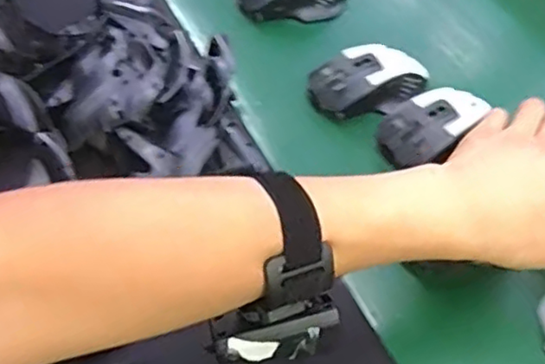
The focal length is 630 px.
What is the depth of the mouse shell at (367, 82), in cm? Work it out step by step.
Edges: (308, 98), (425, 67)
True size ≈ 11.0 cm
Size in the image = √((425 - 308)² + (98 - 67)²) = 121 px
Distance from the camera = focal length · true size / size in the image = 630 · 11.0 / 121 = 57.3 cm
